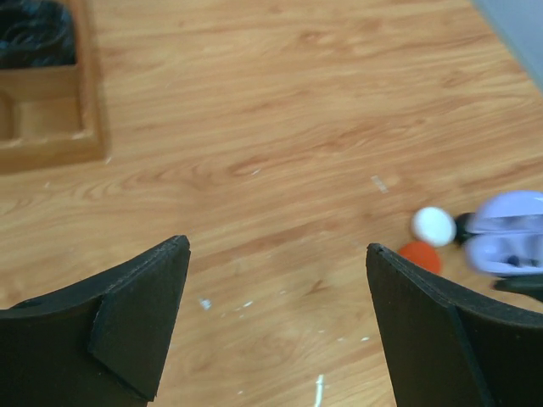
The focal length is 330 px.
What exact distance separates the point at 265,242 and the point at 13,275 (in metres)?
0.240

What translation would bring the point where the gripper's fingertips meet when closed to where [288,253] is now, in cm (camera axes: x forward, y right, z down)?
(21.2, 1.3, 3.2)

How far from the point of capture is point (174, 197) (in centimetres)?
36.3

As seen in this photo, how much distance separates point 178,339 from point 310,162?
247 mm

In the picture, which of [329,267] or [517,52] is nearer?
[329,267]

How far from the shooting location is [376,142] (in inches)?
17.54

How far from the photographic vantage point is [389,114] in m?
0.470

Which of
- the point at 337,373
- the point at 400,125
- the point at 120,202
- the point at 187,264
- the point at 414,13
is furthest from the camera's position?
the point at 414,13

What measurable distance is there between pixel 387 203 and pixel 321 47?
0.862ft

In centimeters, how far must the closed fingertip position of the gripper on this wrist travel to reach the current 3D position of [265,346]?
20.7

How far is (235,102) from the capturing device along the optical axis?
0.429m

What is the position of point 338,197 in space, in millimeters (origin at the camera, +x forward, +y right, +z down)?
(400, 74, -10)

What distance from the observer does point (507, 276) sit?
0.567 ft

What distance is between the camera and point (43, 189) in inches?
13.39

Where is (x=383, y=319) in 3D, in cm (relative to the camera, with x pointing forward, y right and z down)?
(12.4, 4.0, 4.2)

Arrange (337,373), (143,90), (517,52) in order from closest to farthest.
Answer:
(337,373) → (143,90) → (517,52)

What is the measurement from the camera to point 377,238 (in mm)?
388

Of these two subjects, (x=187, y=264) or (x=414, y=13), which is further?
(x=414, y=13)

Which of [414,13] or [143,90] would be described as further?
[414,13]

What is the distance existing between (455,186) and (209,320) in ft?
1.164

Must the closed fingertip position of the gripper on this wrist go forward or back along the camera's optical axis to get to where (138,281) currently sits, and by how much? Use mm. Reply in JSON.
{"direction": "back", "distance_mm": 51}

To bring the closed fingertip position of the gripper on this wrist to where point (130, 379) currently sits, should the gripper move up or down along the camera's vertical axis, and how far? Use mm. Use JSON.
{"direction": "down", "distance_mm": 31}

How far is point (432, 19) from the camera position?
1.906ft

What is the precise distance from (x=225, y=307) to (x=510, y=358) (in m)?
0.295

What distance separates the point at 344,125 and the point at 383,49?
0.178 meters

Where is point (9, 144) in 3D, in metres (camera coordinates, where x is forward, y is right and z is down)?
(0.304, -0.248, -0.058)

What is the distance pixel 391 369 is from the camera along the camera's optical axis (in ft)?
0.378
